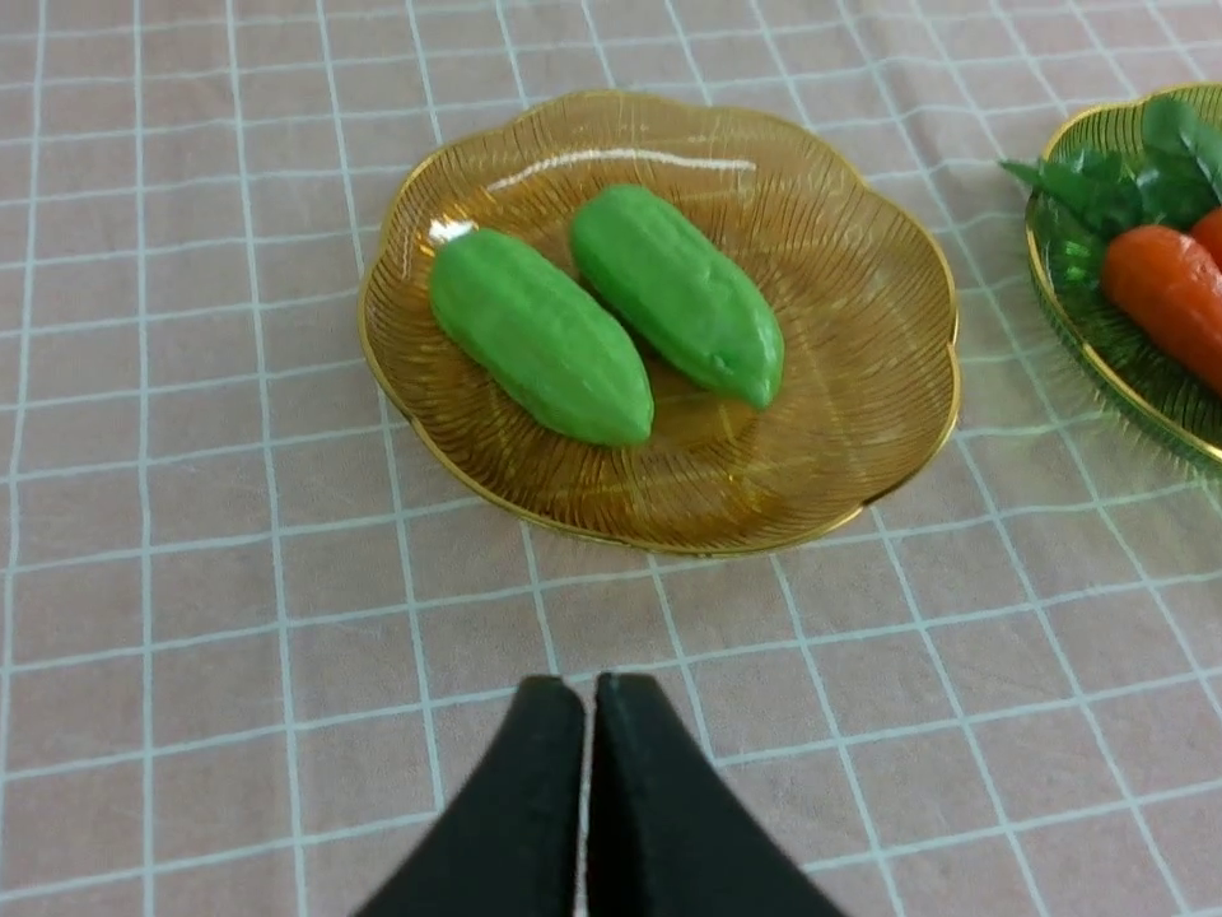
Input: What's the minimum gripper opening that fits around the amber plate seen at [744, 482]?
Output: ~24.4 cm.
